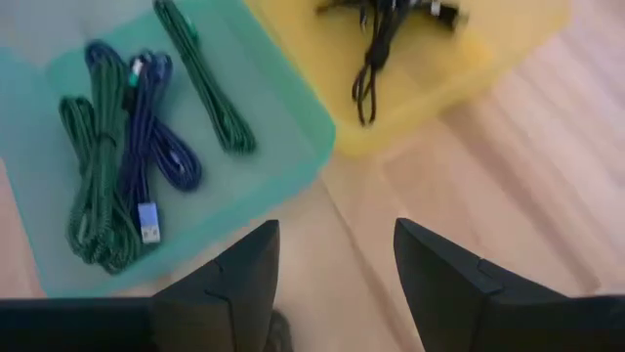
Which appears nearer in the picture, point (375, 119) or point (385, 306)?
point (385, 306)

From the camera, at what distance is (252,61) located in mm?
288

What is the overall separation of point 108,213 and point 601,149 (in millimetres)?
373

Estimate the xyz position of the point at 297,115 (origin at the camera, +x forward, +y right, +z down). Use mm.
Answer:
(269, -11, -53)

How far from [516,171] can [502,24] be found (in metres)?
0.144

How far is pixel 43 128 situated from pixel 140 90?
103 millimetres

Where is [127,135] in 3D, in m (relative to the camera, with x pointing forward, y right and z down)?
(0.244, -0.142, -0.033)

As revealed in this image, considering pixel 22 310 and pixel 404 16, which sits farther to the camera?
pixel 404 16

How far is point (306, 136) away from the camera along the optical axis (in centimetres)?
26.3

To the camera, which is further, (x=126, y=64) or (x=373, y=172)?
(x=126, y=64)

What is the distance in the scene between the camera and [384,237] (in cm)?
23.7

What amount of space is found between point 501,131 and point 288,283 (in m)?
0.210

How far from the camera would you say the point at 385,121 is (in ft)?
0.870

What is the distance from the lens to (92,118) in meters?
0.265

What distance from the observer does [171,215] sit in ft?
0.810

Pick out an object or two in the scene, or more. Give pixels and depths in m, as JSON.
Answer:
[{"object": "green tray", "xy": [292, 147], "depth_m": 0.260}]

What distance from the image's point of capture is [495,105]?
26.7cm

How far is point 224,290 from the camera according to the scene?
0.060 meters
